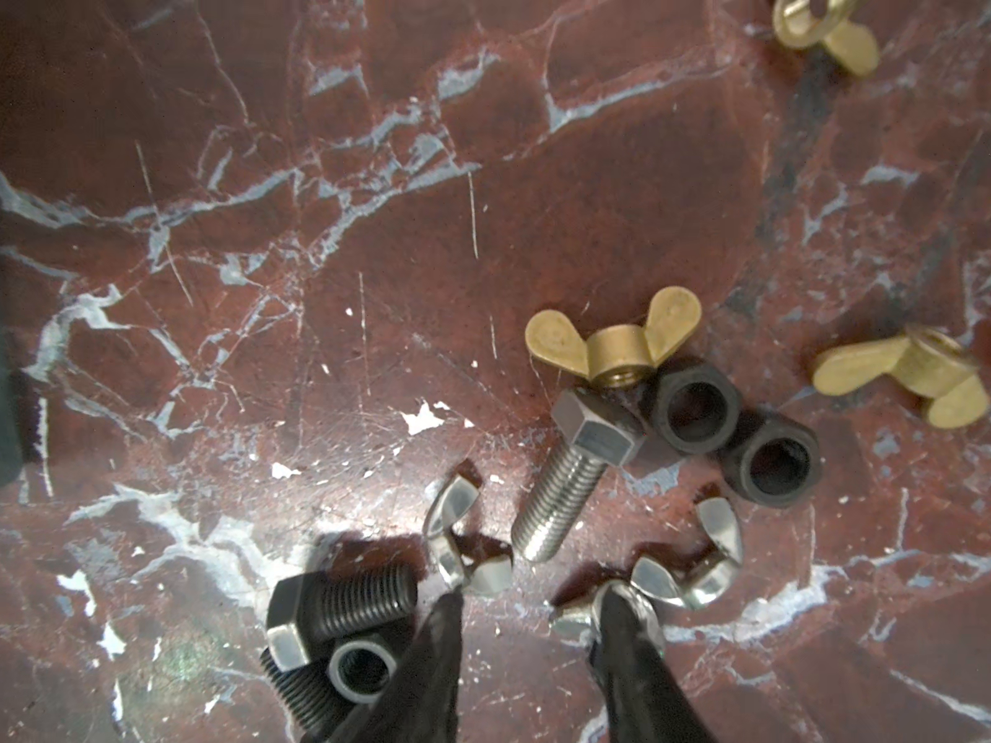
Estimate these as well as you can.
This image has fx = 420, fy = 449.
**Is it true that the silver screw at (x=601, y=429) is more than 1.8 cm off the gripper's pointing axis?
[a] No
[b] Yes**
[b] Yes

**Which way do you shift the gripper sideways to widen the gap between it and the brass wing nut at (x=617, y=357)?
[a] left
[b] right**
[a] left

